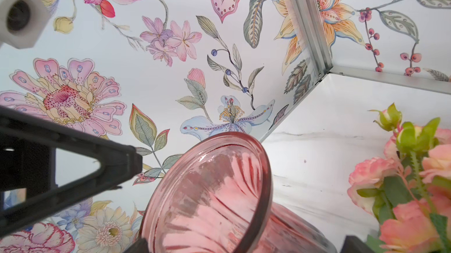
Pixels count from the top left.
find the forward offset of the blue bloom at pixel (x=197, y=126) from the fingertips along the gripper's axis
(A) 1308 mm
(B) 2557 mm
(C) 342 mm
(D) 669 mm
(C) 342 mm
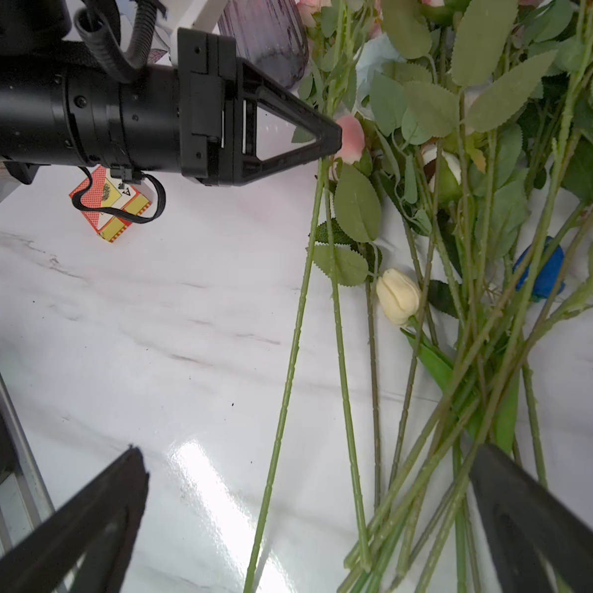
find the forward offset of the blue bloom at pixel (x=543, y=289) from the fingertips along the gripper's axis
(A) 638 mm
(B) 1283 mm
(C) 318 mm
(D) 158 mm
(D) 158 mm
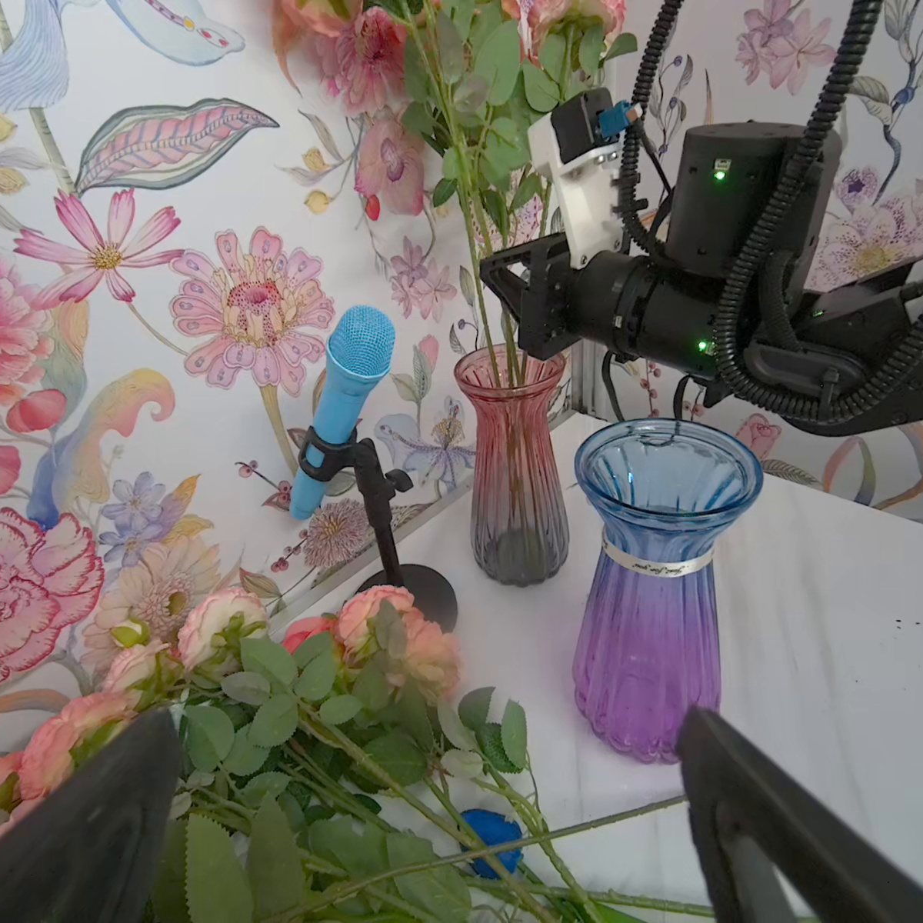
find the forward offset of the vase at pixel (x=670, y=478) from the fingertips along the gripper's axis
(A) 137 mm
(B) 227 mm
(B) 227 mm
